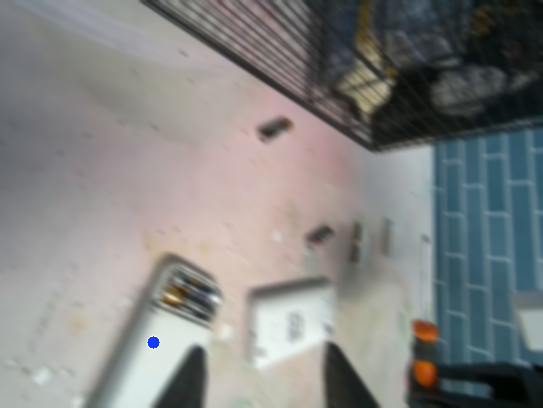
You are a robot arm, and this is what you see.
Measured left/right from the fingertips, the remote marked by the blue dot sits 65mm left.
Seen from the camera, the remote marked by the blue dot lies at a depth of 176mm.
